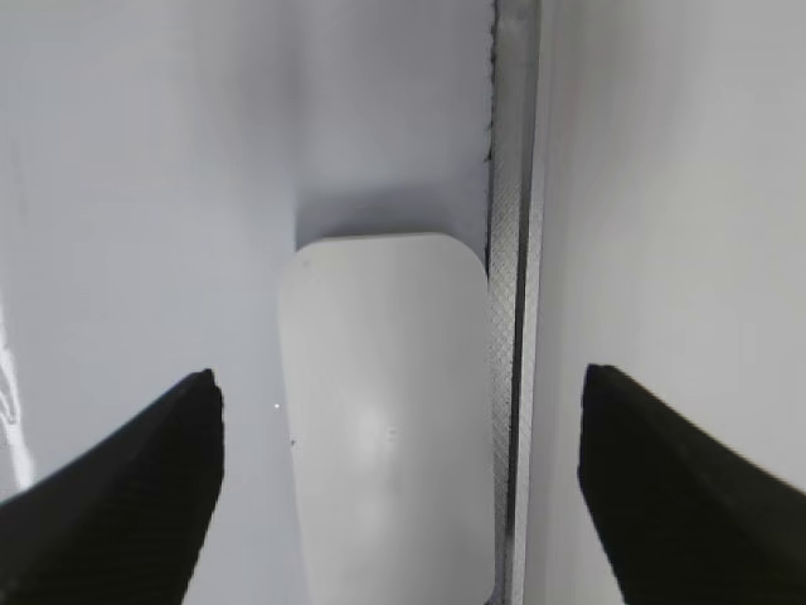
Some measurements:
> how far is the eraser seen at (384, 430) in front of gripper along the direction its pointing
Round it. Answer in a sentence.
Projected onto the approach axis, the distance from the fingertips to the eraser seen at (384, 430) comes to 3 in.
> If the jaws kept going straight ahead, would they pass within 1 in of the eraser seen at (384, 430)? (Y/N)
N
